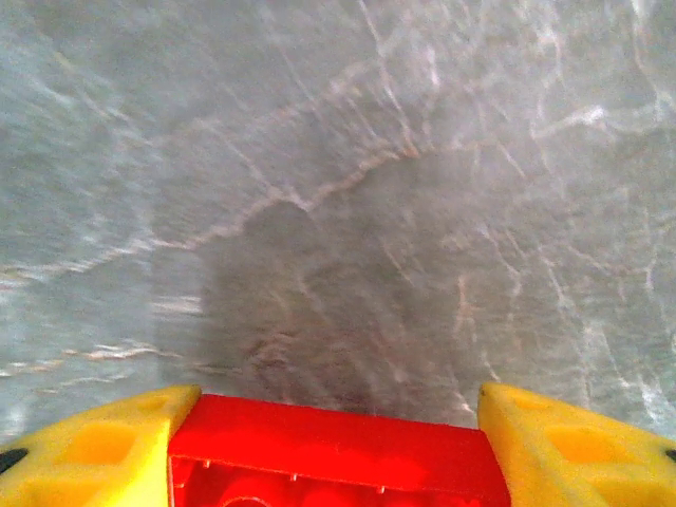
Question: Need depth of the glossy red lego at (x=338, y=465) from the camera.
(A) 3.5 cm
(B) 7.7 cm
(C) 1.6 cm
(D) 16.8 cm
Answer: B

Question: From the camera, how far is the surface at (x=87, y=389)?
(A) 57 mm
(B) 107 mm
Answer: B

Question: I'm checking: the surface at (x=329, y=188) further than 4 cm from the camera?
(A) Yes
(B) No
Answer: A

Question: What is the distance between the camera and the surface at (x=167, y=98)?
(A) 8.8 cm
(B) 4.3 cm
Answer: A

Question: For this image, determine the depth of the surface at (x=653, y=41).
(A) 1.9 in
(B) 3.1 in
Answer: B

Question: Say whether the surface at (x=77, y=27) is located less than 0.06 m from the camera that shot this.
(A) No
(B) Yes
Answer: A

